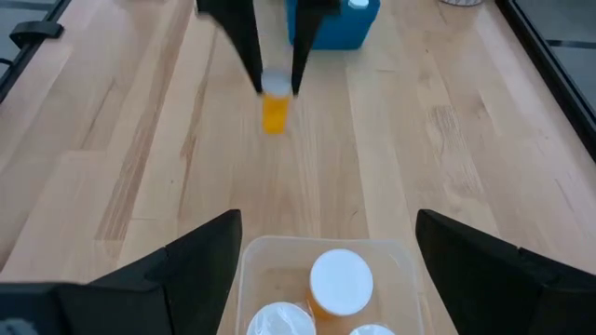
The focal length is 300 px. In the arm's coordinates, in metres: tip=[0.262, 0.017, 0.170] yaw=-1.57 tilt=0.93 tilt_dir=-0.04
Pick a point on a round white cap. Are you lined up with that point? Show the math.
Round white cap: at (342, 284)
Spot straight below the gripper: (307, 287)
Gap right in the image ≈ 0.024 m
Gap up in the image ≈ 0.002 m
Image right, in the arm's axes = (cos(yaw), sin(yaw)) = (cos(-1.57), sin(-1.57)) = (0.001, -1.000)
Image up, in the arm's axes = (-sin(yaw), cos(yaw)) = (1.000, 0.001)
Move = gap right × image right + gap up × image up = 0.024 × (0.001, -1.000) + 0.002 × (1.000, 0.001) = (0.002, -0.024) m
Goal = tip + move = (0.262, 0.017) + (0.002, -0.024) = (0.264, -0.007) m
Length of the move = √(0.002² + (-0.024)²) = 0.024 m
Lined up (within 0.02 m)? 0.024 ≥ 0.02, so no
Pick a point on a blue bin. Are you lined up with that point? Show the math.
Blue bin: at (345, 28)
Spot straight below the gripper: (307, 287)
Gap right in the image ≈ 0.058 m
Gap up in the image ≈ 0.341 m
Image right, in the arm's axes = (cos(yaw), sin(yaw)) = (cos(-1.57), sin(-1.57)) = (0.001, -1.000)
Image up, in the arm's axes = (-sin(yaw), cos(yaw)) = (1.000, 0.001)
Move = gap right × image right + gap up × image up = 0.058 × (0.001, -1.000) + 0.341 × (1.000, 0.001) = (0.341, -0.058) m
Goal = tip + move = (0.262, 0.017) + (0.341, -0.058) = (0.603, -0.041) m
Length of the move = √(0.341² + (-0.058)²) = 0.346 m
Lined up (within 0.02 m)? 0.346 ≥ 0.02, so no
